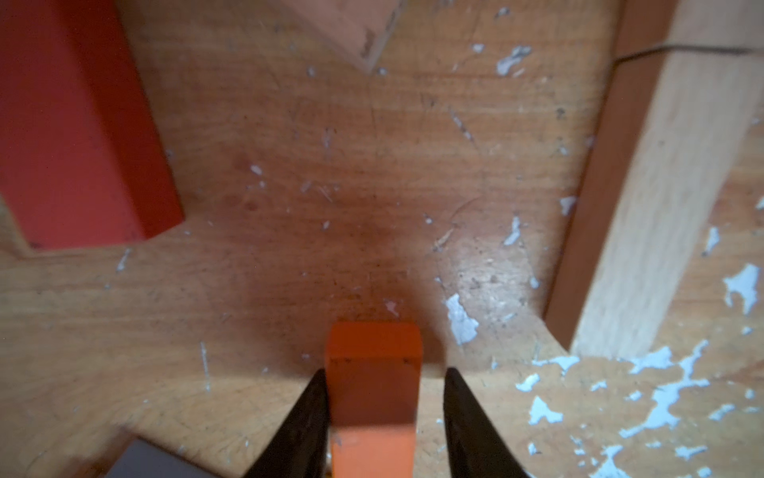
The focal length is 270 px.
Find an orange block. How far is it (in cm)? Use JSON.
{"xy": [372, 351], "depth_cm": 8.0}
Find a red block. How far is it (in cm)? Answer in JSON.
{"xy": [86, 178], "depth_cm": 6.1}
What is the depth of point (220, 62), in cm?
6.6
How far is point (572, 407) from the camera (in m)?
0.107
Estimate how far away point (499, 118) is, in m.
0.072
